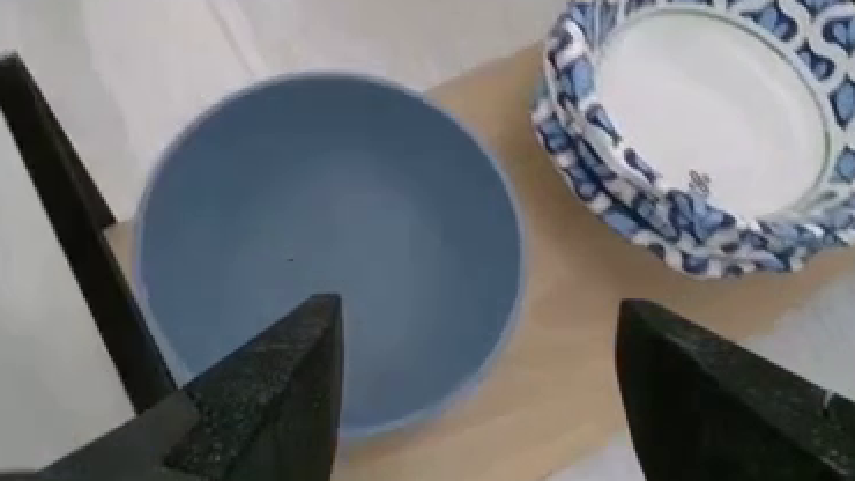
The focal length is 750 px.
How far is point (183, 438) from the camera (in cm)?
6.4
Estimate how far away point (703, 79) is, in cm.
40.4
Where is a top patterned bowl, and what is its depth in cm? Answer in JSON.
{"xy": [731, 89], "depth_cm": 40.4}
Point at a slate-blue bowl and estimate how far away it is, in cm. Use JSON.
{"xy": [324, 193], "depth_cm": 32.4}
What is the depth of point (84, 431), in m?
0.34
